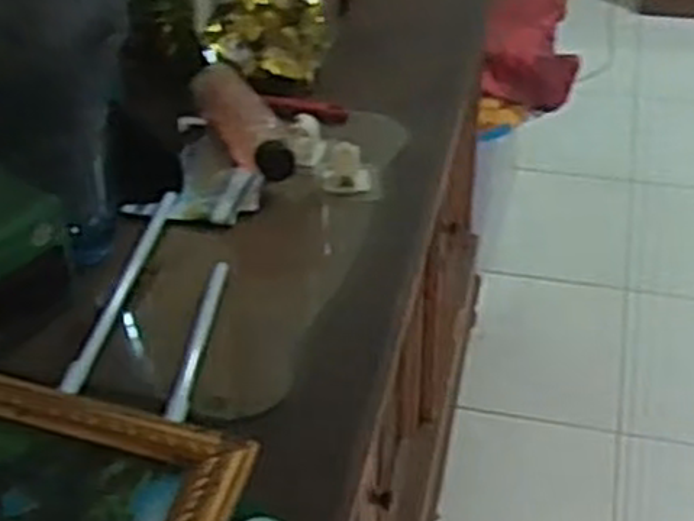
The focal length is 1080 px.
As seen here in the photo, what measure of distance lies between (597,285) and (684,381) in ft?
0.901

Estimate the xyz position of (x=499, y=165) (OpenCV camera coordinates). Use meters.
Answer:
(0.355, -0.222, 2.551)

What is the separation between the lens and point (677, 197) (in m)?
2.446

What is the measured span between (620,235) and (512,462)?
0.715 meters

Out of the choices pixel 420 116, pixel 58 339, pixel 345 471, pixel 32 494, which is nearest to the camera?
pixel 32 494

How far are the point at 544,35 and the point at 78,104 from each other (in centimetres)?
136.4

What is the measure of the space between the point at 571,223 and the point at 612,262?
0.138 m

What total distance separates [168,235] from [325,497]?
0.292 m

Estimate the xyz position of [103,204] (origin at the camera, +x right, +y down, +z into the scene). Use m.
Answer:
(-0.184, -0.042, 0.814)

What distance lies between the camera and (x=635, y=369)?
2.029 metres

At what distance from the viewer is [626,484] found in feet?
5.993

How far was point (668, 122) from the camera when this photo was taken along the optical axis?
2.725 m

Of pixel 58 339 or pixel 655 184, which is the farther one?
pixel 655 184

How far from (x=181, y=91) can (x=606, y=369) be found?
1239mm

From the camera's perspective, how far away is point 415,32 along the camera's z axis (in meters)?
1.143

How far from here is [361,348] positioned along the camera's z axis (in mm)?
767

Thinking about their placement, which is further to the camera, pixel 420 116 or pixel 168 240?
pixel 420 116

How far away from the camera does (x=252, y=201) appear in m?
0.898

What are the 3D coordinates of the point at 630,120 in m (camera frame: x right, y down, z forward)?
(0.706, -0.348, 2.730)

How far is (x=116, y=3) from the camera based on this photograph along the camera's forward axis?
0.716m

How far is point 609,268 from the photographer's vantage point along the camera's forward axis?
2.240 meters

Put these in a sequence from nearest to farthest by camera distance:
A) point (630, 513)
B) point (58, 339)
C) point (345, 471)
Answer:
point (345, 471)
point (58, 339)
point (630, 513)

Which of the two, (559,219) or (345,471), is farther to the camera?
(559,219)
